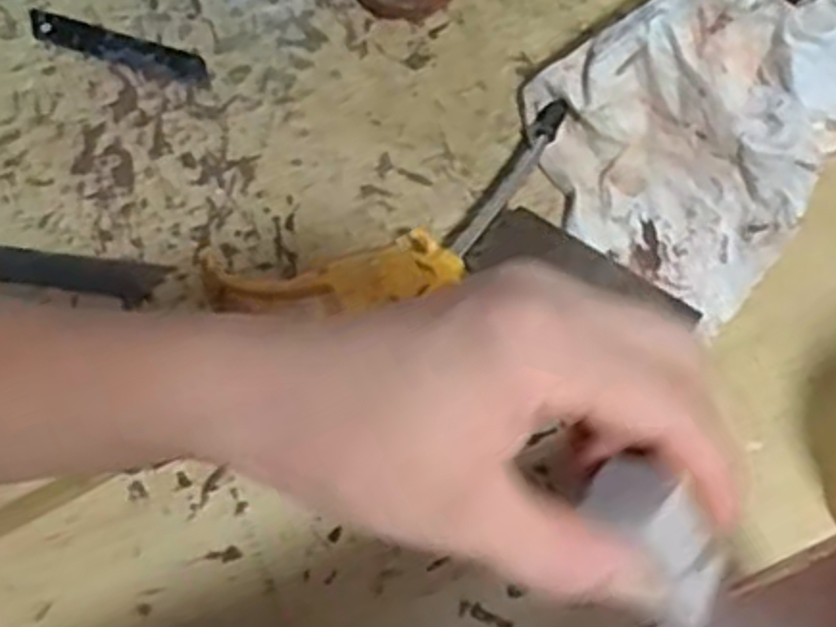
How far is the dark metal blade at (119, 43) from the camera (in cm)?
55.8
